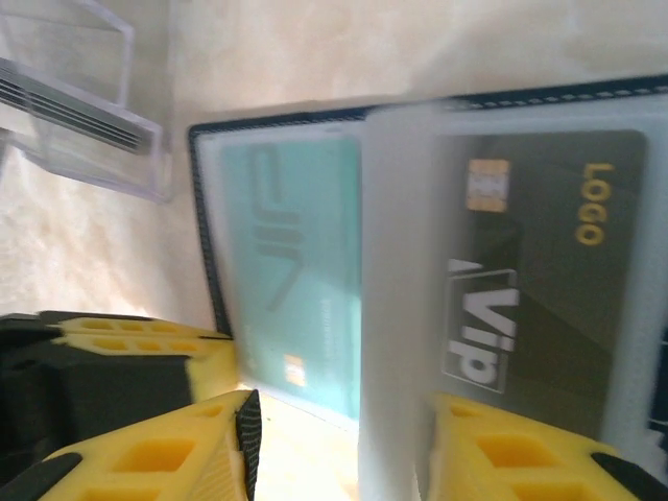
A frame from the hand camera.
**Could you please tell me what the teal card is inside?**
A clear plastic sleeve

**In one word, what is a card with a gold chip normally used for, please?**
Payment

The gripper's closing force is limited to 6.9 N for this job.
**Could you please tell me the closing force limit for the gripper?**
6.9 N

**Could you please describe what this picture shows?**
A yellow and black gripper is positioned over an open card holder with dark stitched edges, which holds a teal card and a dark card in clear sleeves on a light surface, with a clear plastic object nearby.

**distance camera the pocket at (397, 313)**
about 11 centimeters

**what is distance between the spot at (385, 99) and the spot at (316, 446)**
about 13 centimeters

